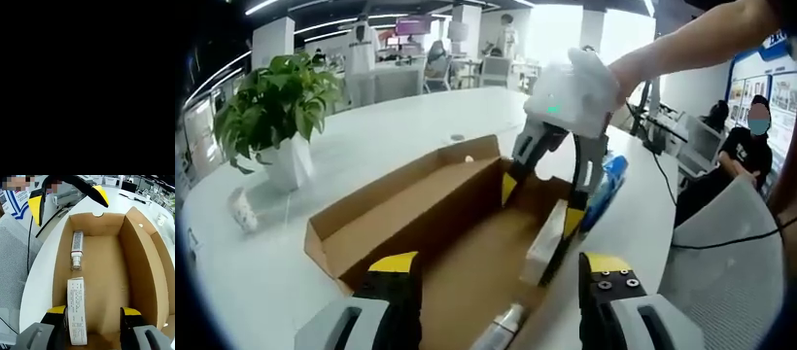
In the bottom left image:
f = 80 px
The distance from the camera to pixel 83,258 is 21.8 centimetres.
The distance from the camera to the small silver bottle at 76,250 is 19.8 centimetres.
The distance from the camera to the slim white printed carton at 76,309 is 10.6 centimetres.
The distance from the camera to pixel 58,302 is 10.9 centimetres.
The distance from the camera to pixel 77,266 is 19.0 centimetres.
The distance from the camera to pixel 109,239 is 24.5 centimetres.
Measured in 3D, the distance from the small silver bottle at 76,250 to pixel 77,266 is 4.0 centimetres.
Pixel 82,337 lies at roughly 8.2 centimetres from the camera.
